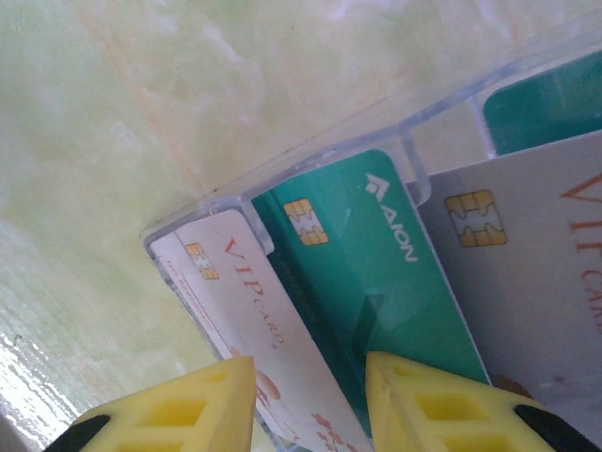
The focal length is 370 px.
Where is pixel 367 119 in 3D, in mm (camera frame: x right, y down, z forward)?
(23, -39, 133)

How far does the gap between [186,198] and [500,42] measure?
5.39 inches

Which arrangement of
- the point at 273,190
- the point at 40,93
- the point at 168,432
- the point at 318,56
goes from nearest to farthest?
the point at 168,432, the point at 273,190, the point at 40,93, the point at 318,56

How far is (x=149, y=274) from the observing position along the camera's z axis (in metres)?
0.120

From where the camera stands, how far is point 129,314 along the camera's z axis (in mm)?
120

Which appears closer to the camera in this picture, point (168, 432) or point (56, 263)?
point (168, 432)

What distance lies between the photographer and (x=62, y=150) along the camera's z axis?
0.356 ft

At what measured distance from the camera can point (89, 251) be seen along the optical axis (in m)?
0.114

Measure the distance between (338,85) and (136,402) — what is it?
0.368 ft

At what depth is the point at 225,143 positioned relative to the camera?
0.398ft

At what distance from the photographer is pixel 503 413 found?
2.40 inches

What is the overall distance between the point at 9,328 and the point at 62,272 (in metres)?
0.022

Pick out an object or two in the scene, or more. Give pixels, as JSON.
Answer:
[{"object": "clear tray", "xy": [329, 152]}]

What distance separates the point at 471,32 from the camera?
14.2 centimetres

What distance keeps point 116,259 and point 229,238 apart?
53 mm

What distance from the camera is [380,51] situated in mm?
132

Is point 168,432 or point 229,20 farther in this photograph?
point 229,20

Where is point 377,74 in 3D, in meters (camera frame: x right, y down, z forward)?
(0.027, -0.055, 0.133)
